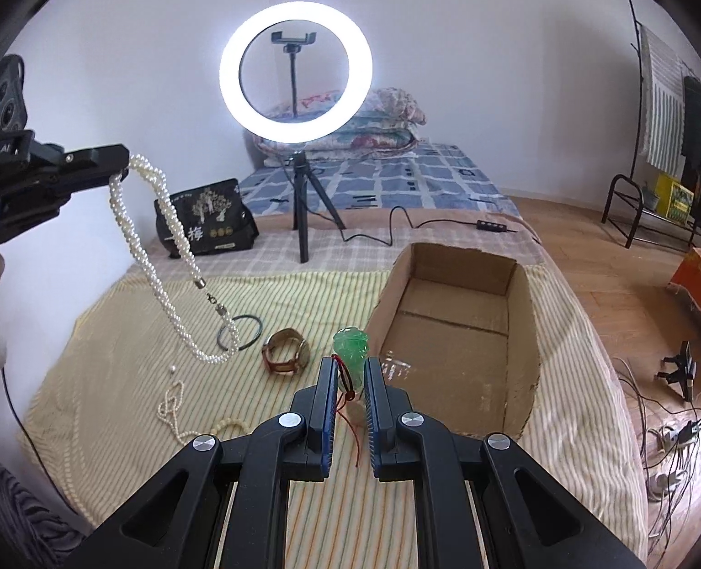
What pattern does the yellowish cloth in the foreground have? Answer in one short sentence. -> It has a pattern of thin stripes.
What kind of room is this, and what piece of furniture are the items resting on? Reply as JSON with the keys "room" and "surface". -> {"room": "bedroom", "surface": "bed"}
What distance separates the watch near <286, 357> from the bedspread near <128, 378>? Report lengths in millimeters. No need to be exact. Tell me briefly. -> ~258 mm
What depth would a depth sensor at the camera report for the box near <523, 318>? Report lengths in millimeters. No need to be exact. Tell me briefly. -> Looks like 285 mm.
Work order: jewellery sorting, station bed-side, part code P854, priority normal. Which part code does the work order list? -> P854
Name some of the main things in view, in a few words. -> Ring light, cardboard box, pearl strand, black bag, green pendant
